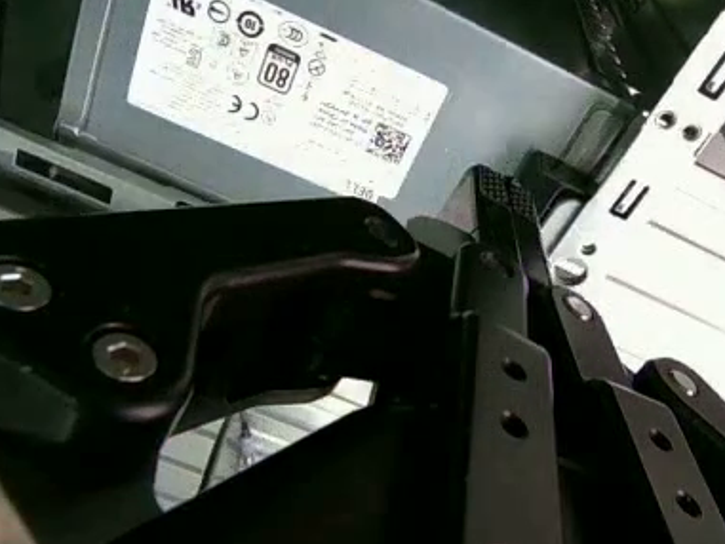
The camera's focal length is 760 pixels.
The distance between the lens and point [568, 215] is 19.6cm.
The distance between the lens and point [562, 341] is 11.3cm.
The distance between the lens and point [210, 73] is 20.2cm.
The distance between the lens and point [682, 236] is 38.3cm.
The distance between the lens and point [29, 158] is 21.6cm.
